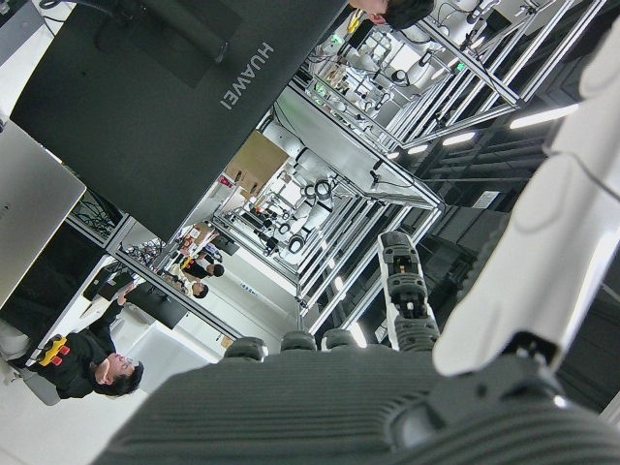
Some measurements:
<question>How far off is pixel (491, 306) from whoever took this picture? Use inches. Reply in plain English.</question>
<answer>In this image, the depth of pixel (491, 306) is roughly 3.4 inches.</answer>
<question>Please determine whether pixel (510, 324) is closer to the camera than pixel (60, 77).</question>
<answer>yes</answer>
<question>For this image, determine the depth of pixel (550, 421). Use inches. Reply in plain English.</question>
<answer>Seen from the camera, pixel (550, 421) lies at a depth of 2.9 inches.</answer>
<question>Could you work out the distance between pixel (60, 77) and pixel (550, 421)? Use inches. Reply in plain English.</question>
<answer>The distance from pixel (60, 77) to pixel (550, 421) is 30.1 inches.</answer>
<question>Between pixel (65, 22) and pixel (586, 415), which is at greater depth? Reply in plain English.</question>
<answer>Between pixel (65, 22) and pixel (586, 415), the more distant from the lens is pixel (65, 22).</answer>
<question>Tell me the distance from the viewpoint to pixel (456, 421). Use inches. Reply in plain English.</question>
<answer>The distance between the camera and pixel (456, 421) comes out to 3.1 inches.</answer>
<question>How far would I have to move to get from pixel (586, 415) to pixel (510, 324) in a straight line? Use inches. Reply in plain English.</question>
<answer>distance from pixel (586, 415) to pixel (510, 324) is roughly 0.7 inches</answer>
